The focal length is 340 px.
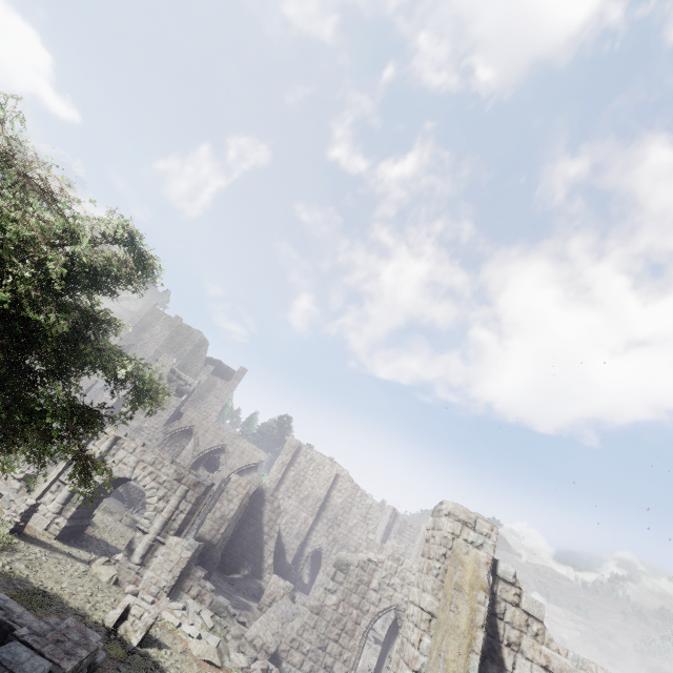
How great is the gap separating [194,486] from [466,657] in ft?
46.5

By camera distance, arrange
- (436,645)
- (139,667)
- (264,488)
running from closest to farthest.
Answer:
(436,645), (139,667), (264,488)

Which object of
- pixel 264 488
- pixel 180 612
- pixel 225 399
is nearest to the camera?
pixel 180 612

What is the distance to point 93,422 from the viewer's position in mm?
6180

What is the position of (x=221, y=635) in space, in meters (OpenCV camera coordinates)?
(-4.70, 12.22, 13.74)

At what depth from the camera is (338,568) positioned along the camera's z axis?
15812 millimetres

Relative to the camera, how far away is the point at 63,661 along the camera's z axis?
20.4 ft

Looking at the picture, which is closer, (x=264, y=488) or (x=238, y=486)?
(x=238, y=486)

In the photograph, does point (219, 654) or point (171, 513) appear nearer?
point (219, 654)

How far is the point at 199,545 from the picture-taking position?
613 inches

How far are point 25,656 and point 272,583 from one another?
50.7 ft

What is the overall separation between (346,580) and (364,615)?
150cm

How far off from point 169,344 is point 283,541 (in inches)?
1494

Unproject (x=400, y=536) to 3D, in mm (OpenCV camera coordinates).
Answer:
(8035, 25301, 42500)

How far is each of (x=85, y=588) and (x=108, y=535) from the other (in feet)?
26.0

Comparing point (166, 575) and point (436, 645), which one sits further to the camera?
point (166, 575)

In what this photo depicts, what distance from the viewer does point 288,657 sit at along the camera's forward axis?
46.4 feet

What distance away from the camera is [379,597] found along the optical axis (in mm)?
15445

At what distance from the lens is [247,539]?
80.4 ft

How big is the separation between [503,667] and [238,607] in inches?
614

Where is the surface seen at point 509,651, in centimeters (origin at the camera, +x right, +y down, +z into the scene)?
(401, 730, 780)

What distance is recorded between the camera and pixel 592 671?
579 inches

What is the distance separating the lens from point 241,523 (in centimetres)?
2478
